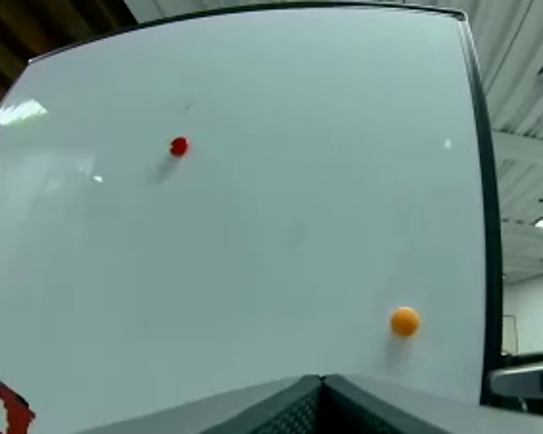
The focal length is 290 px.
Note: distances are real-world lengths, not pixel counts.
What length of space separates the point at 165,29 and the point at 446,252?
64.5 centimetres

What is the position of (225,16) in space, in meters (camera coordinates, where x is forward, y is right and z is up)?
(0.502, -0.097, 0.389)

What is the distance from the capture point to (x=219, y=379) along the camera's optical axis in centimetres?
28.0

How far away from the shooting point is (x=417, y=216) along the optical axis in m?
0.30

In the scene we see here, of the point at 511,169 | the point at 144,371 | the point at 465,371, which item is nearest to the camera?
the point at 465,371

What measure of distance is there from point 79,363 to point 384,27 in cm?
67.3

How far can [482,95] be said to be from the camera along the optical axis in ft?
1.09

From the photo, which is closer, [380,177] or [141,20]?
[380,177]

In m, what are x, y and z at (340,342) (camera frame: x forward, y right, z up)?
(0.271, 0.068, -0.128)

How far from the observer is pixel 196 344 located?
302mm

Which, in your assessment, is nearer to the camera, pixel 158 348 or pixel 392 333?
pixel 392 333

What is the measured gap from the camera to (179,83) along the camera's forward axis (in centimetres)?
45.4

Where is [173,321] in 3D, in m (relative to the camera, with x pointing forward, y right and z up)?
(0.317, -0.114, -0.119)

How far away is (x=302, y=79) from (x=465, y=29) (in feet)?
1.01

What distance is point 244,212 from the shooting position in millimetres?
344

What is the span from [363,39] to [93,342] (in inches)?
23.07

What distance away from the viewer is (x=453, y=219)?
0.29 meters

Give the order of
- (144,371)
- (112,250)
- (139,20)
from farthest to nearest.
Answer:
(139,20), (112,250), (144,371)

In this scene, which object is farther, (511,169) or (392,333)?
(511,169)

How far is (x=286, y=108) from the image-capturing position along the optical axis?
385 mm

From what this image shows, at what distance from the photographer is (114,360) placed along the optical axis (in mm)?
317

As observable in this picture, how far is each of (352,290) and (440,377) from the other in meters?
0.13

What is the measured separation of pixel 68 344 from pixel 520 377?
21.05 inches
